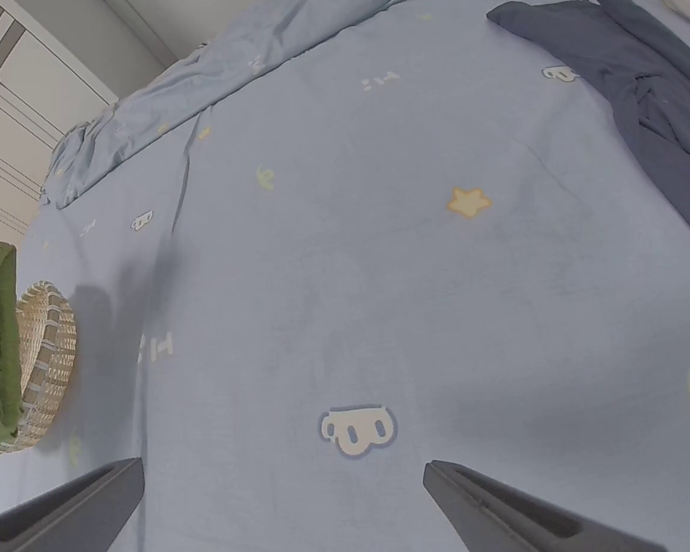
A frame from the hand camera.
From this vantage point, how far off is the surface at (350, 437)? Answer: 19.1 cm.
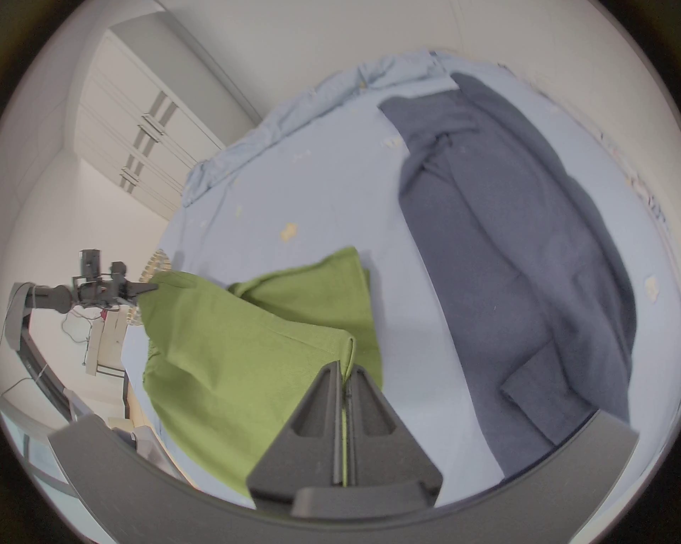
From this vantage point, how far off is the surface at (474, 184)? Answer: 16.5 cm.
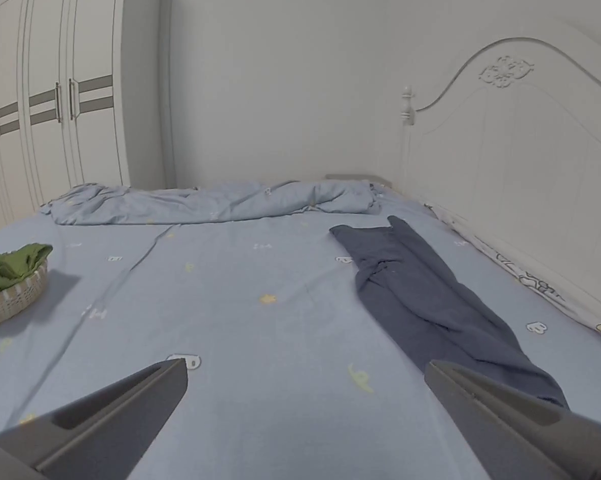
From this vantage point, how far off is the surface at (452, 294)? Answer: 47.3 cm.
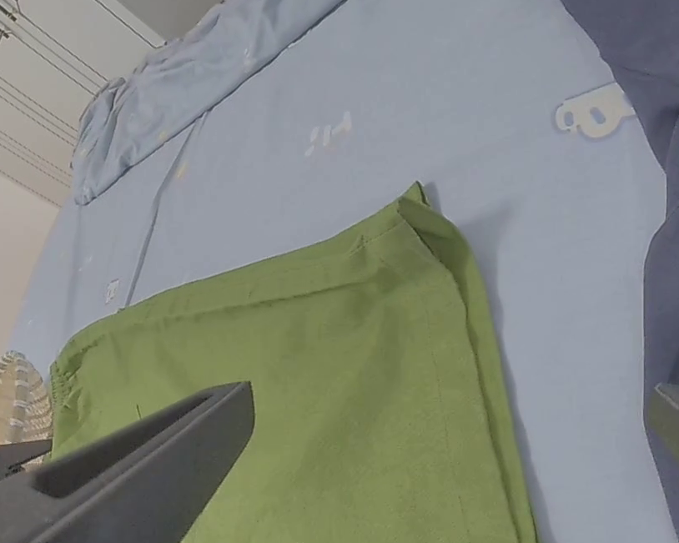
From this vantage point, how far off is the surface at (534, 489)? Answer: 15.4 cm.
